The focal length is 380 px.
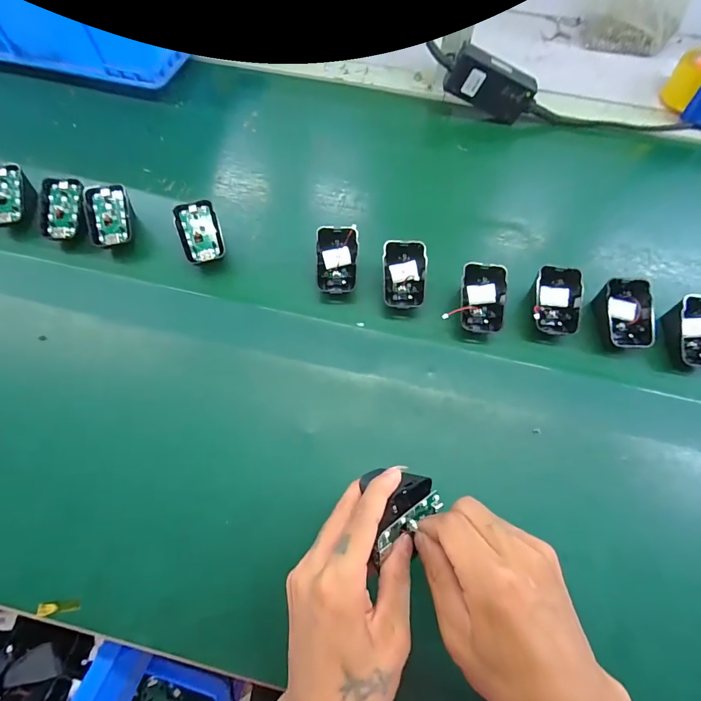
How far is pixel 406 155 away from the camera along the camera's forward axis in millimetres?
706

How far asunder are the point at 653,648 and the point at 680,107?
65.7 centimetres

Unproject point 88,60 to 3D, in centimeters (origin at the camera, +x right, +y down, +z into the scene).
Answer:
(-36.2, -40.1, 52.4)

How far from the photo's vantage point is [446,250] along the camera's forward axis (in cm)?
76.6

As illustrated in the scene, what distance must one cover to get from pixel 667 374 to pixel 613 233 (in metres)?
0.394

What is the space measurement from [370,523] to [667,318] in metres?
0.387

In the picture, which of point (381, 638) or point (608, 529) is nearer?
point (381, 638)

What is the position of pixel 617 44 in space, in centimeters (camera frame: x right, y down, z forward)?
(43.1, -49.3, 61.2)

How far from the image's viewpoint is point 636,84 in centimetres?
59.0

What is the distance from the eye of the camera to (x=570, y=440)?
34.8cm

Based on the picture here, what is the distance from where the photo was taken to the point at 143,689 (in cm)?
50.4

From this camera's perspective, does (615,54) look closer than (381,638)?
No

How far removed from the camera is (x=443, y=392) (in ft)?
1.188

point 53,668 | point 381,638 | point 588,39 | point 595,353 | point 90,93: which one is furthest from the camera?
point 588,39

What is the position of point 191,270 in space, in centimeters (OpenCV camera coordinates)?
(-18.2, -9.1, 43.5)

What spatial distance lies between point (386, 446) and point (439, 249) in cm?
53.0

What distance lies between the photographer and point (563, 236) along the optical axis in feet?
2.320

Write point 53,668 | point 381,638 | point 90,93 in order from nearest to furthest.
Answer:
point 381,638
point 53,668
point 90,93

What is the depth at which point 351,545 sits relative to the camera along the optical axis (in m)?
0.216

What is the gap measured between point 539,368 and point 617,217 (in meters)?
0.472

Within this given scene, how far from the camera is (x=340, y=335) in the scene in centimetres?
37.5

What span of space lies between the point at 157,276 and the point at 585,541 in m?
0.501
